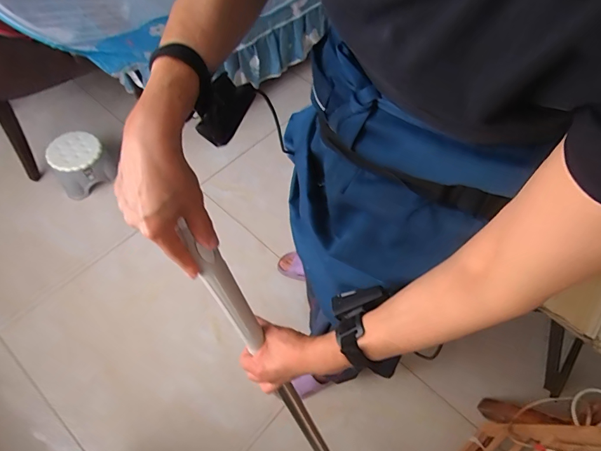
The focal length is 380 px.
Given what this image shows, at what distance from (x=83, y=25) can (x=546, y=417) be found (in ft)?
5.039

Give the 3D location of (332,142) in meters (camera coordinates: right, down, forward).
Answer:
(0.036, -0.094, 0.431)

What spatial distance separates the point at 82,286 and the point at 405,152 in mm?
1208

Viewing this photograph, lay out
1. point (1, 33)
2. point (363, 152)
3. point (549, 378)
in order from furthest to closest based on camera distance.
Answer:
point (549, 378)
point (1, 33)
point (363, 152)

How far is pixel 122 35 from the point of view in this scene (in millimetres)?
1135

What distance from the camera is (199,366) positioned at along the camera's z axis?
116.6cm

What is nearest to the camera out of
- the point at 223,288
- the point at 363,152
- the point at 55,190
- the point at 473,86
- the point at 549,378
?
the point at 473,86

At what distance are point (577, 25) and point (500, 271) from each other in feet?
0.630

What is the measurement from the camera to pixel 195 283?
1.256 metres

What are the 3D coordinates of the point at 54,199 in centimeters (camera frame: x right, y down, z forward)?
(-90.4, -9.7, 140.6)

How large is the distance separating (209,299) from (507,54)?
116.5 centimetres

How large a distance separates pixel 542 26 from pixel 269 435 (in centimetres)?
113.9

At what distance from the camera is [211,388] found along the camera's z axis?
114.3 centimetres

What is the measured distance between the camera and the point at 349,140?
384 mm

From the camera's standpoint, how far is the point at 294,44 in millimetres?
1588

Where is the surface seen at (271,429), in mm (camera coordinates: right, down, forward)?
(-81, 572, 1073)

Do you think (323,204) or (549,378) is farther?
(549,378)

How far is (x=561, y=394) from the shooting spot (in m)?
1.151

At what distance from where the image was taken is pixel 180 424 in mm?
1092

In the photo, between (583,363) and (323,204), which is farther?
(583,363)

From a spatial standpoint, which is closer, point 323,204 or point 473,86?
point 473,86

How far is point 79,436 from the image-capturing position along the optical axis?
3.386 ft

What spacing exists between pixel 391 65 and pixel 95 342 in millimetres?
1222
